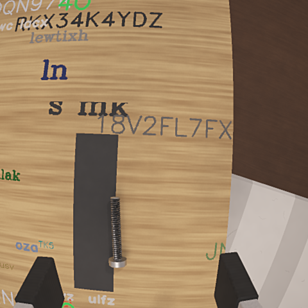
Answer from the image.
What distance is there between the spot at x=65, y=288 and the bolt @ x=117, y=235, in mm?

49 mm

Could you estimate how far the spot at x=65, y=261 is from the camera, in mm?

That's 138 mm.

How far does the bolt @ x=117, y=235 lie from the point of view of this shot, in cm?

Roughly 13 cm.

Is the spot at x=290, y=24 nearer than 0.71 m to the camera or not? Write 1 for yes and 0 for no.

0

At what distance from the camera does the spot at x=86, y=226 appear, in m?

Approximately 0.14 m.

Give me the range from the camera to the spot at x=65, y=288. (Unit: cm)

It's about 14 cm away.

